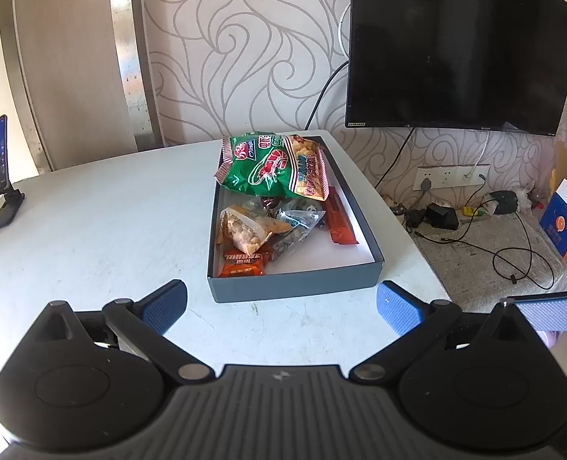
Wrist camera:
* **point [429, 133] depth estimate:** 30.8 in
* **distance from camera to point [409, 152]:** 32.2 in
* **point [205, 13] distance to camera:** 19.9 in
* **nearer to lens (point [383, 223] / point [214, 325]):** point [214, 325]
* **depth gap point [491, 215] vs point [279, 268]:** 24.3 in
